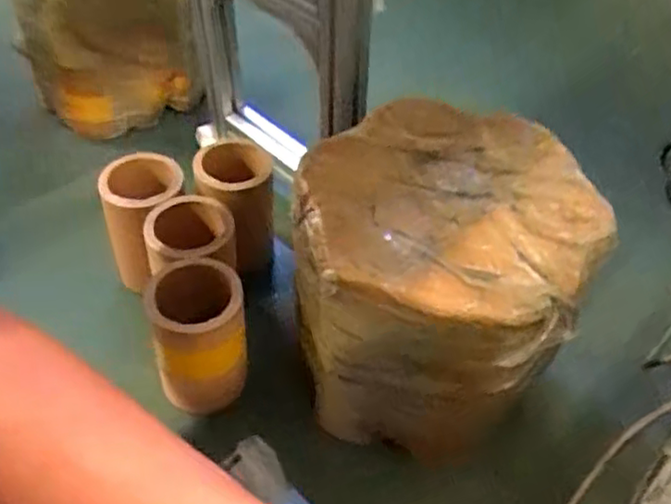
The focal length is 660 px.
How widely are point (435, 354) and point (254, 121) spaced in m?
0.534

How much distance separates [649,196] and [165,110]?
2.489 ft

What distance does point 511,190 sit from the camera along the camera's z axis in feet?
2.012

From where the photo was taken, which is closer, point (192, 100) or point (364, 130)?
point (364, 130)

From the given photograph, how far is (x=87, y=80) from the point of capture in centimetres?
100.4

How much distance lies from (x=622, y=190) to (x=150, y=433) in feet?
2.988

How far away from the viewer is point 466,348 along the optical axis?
1.822 feet

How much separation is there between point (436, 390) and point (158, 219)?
0.343 meters

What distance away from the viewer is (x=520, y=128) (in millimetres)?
661

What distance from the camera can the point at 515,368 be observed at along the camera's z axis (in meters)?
0.564

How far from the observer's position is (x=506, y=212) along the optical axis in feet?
1.922

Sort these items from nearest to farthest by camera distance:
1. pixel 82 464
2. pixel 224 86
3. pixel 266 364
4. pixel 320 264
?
pixel 82 464, pixel 320 264, pixel 266 364, pixel 224 86

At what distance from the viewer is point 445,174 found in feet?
2.036

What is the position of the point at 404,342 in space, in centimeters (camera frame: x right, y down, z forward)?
(6.0, 7.8, 57.6)

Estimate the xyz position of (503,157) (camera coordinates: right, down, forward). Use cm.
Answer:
(16.5, -9.3, 65.2)

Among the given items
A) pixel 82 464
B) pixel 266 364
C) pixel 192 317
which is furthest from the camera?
pixel 266 364

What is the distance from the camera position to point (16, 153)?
3.727 ft

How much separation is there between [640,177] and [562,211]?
48.8 centimetres

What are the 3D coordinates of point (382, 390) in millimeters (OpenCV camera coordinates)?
(45, 132, 634)

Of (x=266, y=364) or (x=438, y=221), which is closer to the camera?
(x=438, y=221)

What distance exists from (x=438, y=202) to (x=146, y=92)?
597mm

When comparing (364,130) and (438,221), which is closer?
(438,221)

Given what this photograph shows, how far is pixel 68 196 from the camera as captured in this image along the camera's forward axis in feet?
3.616
